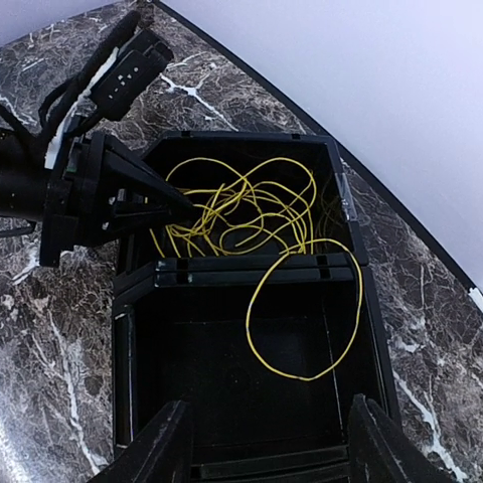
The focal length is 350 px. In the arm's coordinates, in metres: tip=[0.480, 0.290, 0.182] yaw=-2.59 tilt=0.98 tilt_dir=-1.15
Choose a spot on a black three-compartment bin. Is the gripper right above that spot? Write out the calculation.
Black three-compartment bin: pixel (262, 423)
Where the gripper would land: (229, 420)
Offset right in the image ≈ 0.025 m
Offset up in the image ≈ -0.002 m
Image right, in the arm's axes = (cos(yaw), sin(yaw)) = (cos(-2.59), sin(-2.59)) = (-0.852, -0.524)
Image up, in the arm's axes = (-sin(yaw), cos(yaw)) = (0.524, -0.852)
Move = offset right × image right + offset up × image up = 0.025 × (-0.852, -0.524) + (-0.002) × (0.524, -0.852) = (-0.022, -0.011) m
Target = tip + move = (0.480, 0.290) + (-0.022, -0.011) = (0.458, 0.279) m
Length of the move = √((-0.022)² + (-0.011)²) = 0.025 m
Lined up (within 0.02 m)? 0.025 ≥ 0.02, so no
